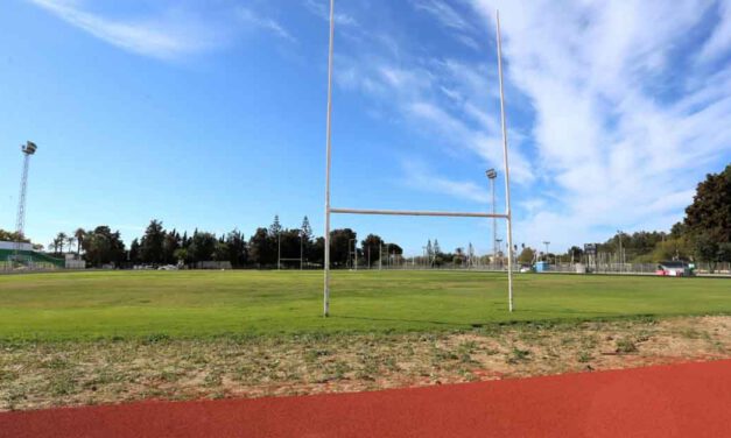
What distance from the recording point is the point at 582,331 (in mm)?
10719

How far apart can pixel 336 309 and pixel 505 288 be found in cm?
1414

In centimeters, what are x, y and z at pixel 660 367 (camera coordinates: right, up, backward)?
(423, -213, -748)

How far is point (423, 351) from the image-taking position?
855 cm

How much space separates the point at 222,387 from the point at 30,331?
6038mm

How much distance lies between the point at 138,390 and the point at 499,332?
23.0 ft

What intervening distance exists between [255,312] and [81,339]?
4860 mm

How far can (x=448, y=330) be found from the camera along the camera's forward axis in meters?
10.7

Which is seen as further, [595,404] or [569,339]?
[569,339]

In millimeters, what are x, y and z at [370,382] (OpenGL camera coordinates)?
(58, -2050, -6523)

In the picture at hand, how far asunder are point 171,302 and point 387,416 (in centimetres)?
1366

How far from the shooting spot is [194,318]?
12.1m

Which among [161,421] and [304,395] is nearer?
[161,421]

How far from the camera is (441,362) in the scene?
25.2 ft

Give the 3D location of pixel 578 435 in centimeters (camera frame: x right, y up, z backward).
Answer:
(189, -191, -461)

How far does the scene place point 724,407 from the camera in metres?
5.45

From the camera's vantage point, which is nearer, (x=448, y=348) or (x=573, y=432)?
(x=573, y=432)

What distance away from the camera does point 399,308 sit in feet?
48.9

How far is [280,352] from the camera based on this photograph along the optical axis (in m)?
8.29

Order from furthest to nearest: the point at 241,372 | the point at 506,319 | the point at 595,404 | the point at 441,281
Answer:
1. the point at 441,281
2. the point at 506,319
3. the point at 241,372
4. the point at 595,404

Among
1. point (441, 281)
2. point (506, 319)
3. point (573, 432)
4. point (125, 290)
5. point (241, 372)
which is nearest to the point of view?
point (573, 432)

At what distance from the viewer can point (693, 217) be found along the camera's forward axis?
232ft

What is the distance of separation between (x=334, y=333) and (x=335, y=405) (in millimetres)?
4729
